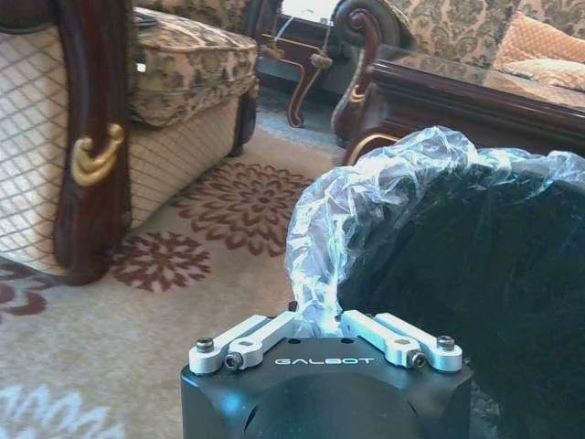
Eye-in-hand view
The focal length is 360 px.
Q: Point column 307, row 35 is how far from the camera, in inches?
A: Estimated at 65.7 in.
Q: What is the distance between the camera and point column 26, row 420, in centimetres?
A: Point column 26, row 420 sits about 48.5 cm away.
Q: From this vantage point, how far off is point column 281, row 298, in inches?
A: 31.3 in.
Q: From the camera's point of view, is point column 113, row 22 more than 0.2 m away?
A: yes
